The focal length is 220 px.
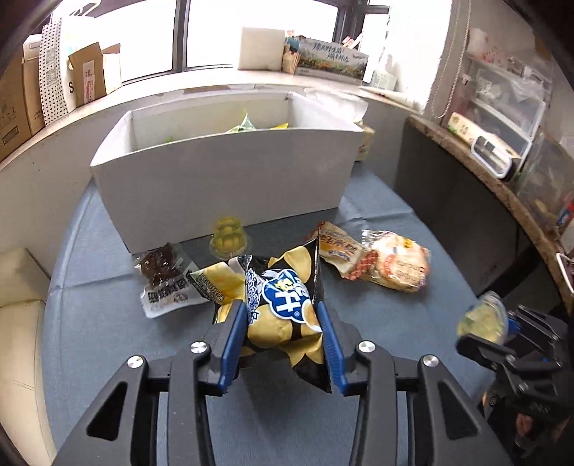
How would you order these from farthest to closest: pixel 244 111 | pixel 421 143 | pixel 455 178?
pixel 455 178
pixel 421 143
pixel 244 111

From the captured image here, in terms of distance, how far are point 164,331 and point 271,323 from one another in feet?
0.42

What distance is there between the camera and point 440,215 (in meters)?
1.07

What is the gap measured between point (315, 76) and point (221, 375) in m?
0.86

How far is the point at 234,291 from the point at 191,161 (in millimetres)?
119

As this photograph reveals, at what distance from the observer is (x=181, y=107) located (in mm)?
274

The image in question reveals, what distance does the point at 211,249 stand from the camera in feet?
0.77

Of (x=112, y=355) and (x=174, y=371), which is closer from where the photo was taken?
(x=174, y=371)

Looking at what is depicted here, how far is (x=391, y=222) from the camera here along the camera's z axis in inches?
12.02

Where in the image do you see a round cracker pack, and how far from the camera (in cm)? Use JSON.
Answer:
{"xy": [400, 263], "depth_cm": 22.6}

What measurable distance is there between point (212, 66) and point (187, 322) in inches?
37.94

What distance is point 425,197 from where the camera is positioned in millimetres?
889

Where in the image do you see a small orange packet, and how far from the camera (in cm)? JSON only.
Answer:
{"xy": [339, 247], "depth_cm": 22.8}

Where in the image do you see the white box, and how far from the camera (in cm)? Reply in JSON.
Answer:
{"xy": [229, 179], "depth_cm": 20.1}

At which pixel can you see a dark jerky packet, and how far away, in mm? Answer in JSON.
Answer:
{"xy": [164, 277], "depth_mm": 191}

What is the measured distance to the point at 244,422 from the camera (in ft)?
0.43

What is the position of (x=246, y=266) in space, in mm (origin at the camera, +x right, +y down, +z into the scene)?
(-23, 11, 138)

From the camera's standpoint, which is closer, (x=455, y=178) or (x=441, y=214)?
(x=455, y=178)

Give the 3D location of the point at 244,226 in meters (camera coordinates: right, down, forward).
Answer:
(-0.047, -0.027, 0.259)

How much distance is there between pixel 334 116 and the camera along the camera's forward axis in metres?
0.26

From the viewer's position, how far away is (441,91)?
42.9cm

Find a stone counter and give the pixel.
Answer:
(502,186)
